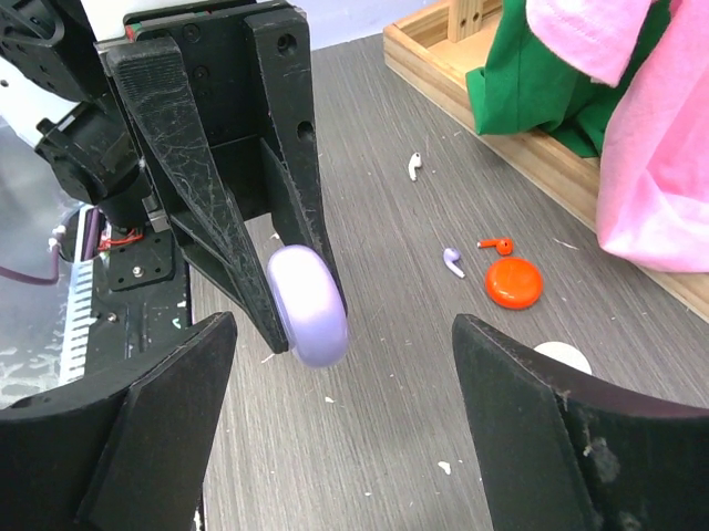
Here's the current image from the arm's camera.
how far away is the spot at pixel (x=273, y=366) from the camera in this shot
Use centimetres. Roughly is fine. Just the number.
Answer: 39
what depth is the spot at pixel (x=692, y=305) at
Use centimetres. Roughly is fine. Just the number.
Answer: 37
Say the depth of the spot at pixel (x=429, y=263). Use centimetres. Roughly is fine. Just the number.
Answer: 43
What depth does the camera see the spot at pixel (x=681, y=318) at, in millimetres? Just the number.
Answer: 369
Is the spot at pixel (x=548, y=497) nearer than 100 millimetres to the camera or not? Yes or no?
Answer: yes
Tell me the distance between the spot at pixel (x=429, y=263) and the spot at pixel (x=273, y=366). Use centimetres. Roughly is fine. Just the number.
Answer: 18
